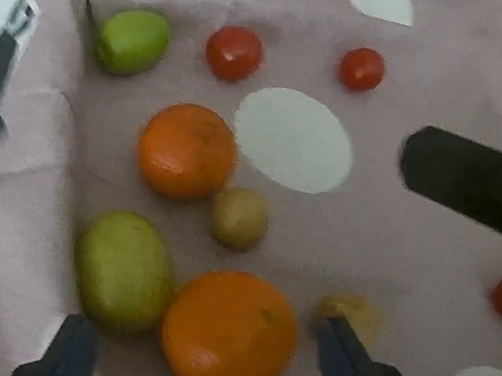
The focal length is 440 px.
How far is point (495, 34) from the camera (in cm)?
33.5
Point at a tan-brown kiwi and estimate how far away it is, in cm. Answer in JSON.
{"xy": [239, 218], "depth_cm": 17.3}
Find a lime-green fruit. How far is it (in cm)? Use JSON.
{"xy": [132, 42], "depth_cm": 20.1}
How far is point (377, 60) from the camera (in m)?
0.248
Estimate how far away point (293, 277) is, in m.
0.188
